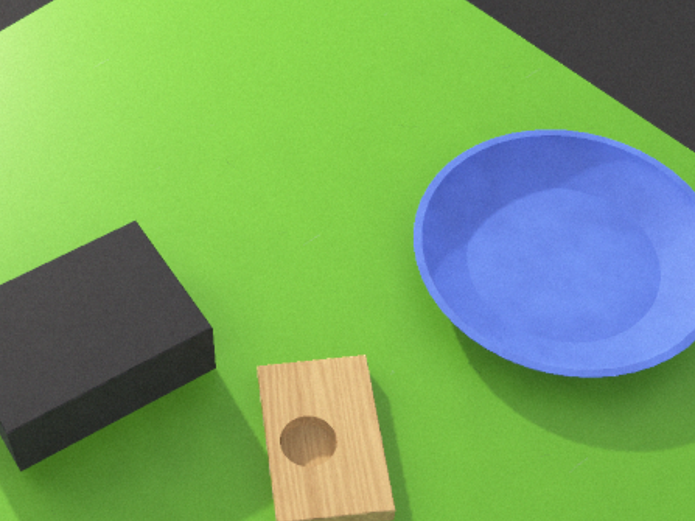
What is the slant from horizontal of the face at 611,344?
21°
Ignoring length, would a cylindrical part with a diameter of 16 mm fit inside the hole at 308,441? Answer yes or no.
yes
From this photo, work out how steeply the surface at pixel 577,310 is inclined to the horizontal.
0°
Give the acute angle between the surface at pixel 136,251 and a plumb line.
90°
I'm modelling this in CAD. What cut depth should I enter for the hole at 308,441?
11 mm
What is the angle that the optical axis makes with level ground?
54°
